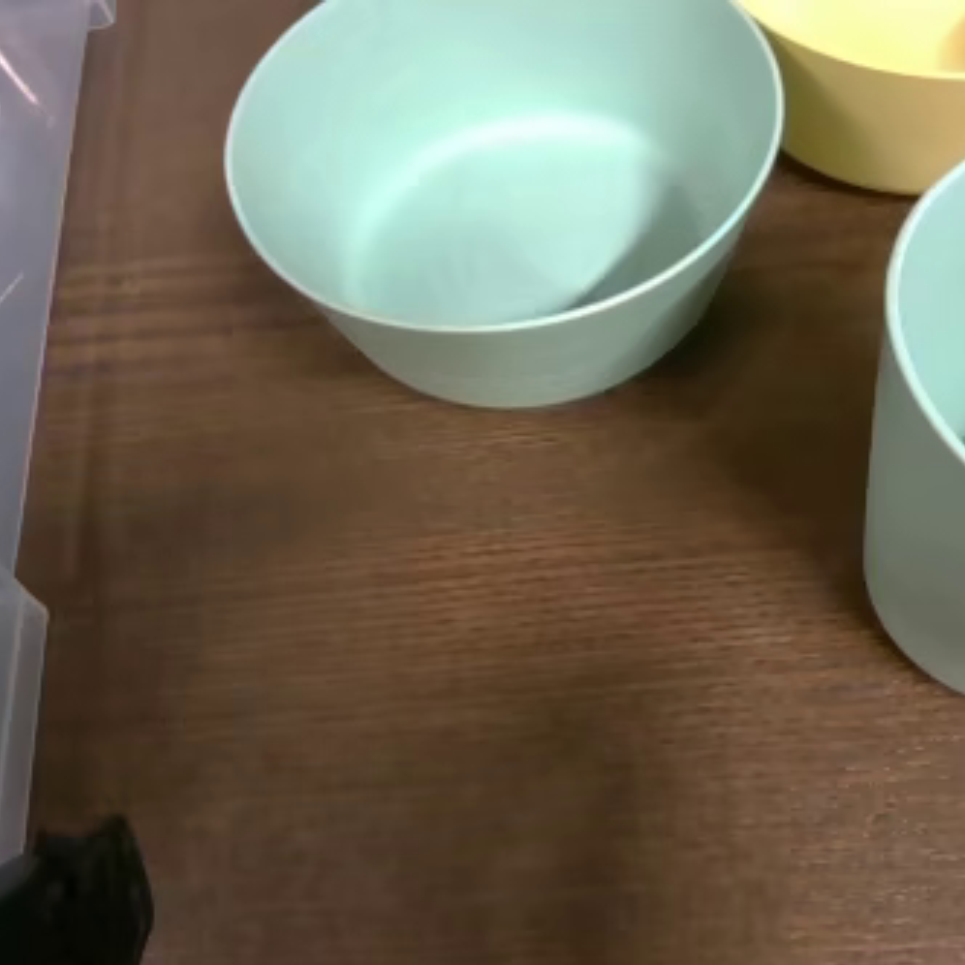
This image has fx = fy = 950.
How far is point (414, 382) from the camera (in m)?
0.215
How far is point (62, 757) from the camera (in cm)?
19.4
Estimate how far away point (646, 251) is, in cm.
23.5
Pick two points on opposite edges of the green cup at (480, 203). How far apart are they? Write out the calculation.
Physical size ≈ 11.0 cm
Edges: (233, 203), (751, 203)
Size in the image = 751 − 233 = 518 px
